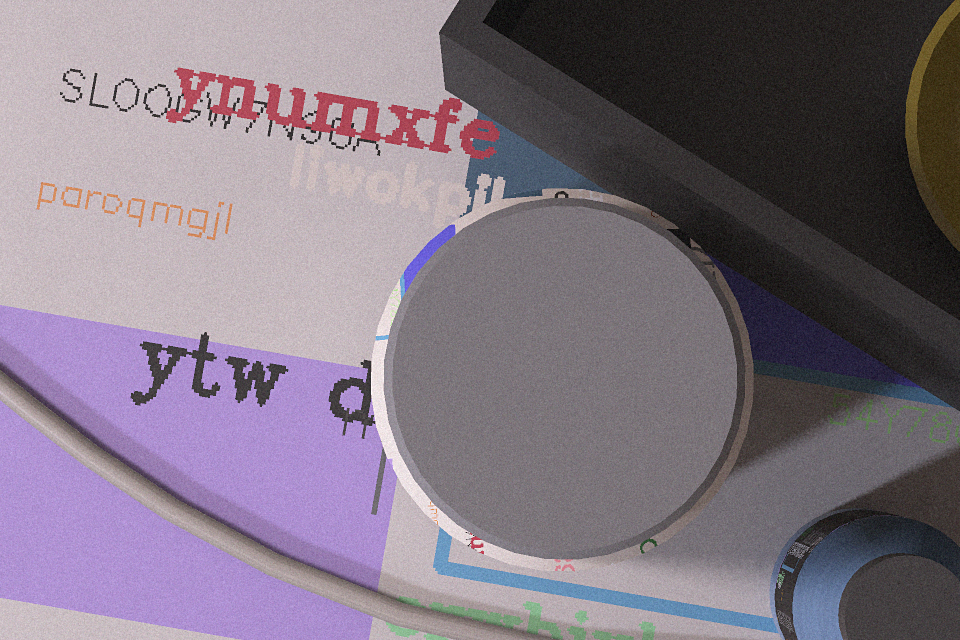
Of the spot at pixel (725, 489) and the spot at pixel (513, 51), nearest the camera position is the spot at pixel (513, 51).
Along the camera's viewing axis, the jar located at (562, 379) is 0.662 m out.
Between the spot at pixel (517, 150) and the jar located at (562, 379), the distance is 0.155 m.
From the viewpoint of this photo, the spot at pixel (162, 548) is 0.801 m away.
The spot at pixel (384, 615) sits 0.795 m from the camera.
